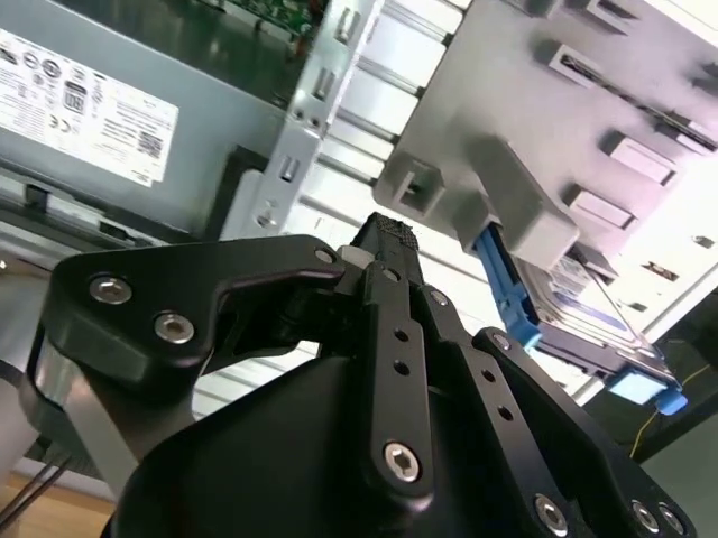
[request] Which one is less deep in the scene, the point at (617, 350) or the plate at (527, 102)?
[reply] point at (617, 350)
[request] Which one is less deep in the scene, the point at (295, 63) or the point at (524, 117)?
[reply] point at (295, 63)
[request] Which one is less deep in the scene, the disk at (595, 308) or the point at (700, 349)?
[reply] disk at (595, 308)
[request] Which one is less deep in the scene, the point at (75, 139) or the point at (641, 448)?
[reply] point at (75, 139)
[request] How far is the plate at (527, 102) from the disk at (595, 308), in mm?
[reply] 155
